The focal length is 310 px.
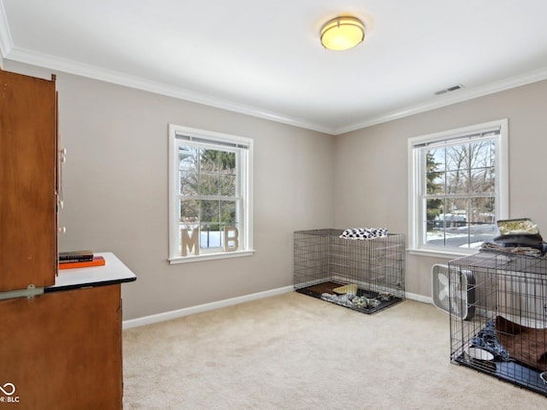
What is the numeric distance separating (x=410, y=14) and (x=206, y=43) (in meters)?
1.50

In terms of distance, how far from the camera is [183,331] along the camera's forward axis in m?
3.01

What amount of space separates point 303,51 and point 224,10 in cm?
77

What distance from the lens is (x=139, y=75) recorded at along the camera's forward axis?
308cm

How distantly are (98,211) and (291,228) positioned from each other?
243 cm

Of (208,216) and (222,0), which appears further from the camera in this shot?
(208,216)

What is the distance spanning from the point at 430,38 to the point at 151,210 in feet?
9.62

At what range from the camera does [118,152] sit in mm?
3072

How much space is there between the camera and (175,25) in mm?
2241

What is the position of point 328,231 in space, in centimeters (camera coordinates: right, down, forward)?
(85, 42, 480)

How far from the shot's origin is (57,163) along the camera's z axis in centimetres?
141

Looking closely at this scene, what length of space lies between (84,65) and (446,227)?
416cm

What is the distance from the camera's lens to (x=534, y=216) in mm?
2893

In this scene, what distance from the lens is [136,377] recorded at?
2217 mm

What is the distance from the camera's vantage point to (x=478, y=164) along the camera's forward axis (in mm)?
3397

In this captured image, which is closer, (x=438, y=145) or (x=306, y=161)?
(x=438, y=145)

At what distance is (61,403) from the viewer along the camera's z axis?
4.39 ft

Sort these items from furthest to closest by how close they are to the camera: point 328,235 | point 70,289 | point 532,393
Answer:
point 328,235
point 532,393
point 70,289

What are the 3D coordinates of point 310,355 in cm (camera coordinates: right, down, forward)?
(30, 122, 252)

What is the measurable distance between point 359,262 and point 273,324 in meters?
1.89

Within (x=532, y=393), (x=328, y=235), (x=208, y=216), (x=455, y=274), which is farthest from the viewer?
(x=328, y=235)

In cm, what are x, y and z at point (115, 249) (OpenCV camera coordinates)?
(-151, 43, 304)

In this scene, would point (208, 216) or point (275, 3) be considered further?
point (208, 216)
